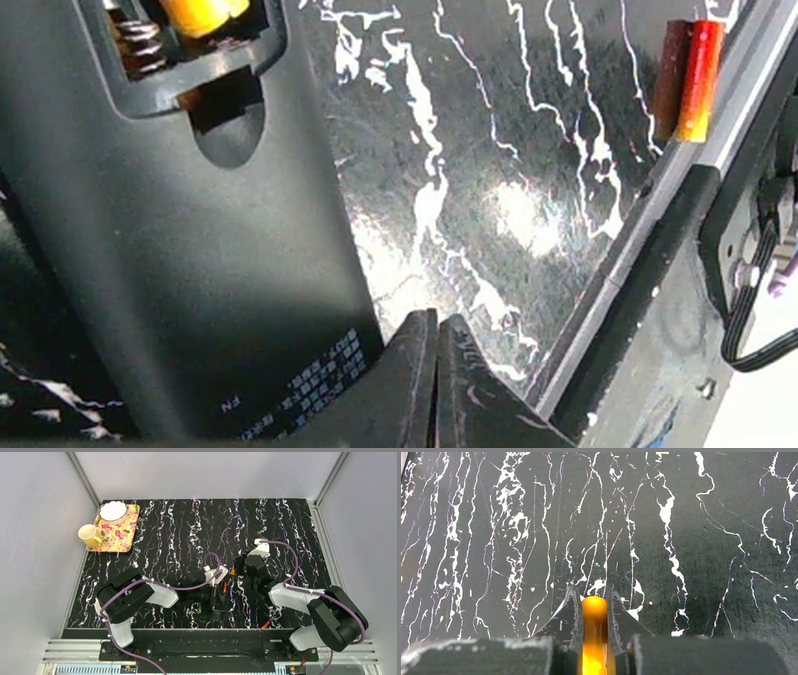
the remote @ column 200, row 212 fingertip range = 0.06 metres
